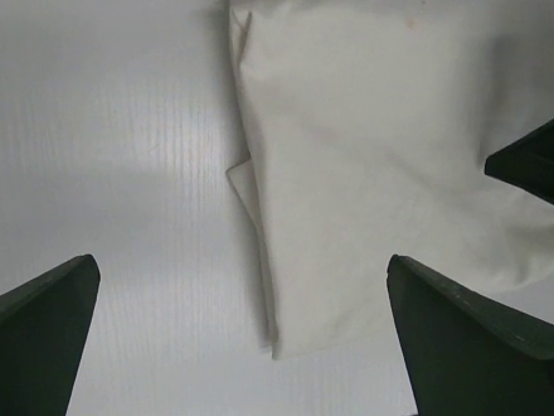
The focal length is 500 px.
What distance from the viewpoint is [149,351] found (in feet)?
0.988

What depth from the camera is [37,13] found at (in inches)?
9.81

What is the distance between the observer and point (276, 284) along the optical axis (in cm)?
30.1

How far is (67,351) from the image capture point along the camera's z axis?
123 mm

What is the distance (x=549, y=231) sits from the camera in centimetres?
37.2

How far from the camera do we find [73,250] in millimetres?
274

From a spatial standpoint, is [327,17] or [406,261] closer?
[406,261]

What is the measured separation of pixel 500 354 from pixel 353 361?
0.293 m

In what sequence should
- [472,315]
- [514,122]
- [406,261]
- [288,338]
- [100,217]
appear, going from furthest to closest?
[514,122], [288,338], [100,217], [406,261], [472,315]

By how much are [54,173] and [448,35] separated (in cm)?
25.0

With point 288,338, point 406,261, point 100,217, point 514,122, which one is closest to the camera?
point 406,261

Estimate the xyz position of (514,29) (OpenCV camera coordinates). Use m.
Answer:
(0.154, -0.116, 0.330)

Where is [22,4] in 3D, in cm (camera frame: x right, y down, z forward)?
(-13.2, -10.5, 24.6)

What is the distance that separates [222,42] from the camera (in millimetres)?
291

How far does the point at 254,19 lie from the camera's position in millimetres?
258

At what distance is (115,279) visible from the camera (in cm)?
28.6

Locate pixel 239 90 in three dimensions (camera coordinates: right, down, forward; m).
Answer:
(-0.021, -0.066, 0.279)

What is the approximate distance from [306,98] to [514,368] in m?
0.231

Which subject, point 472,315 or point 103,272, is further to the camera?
point 103,272

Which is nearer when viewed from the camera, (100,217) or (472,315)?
(472,315)

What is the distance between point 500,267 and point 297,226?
164 mm

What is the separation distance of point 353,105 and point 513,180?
0.114 meters

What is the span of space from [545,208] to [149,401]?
1.019 ft
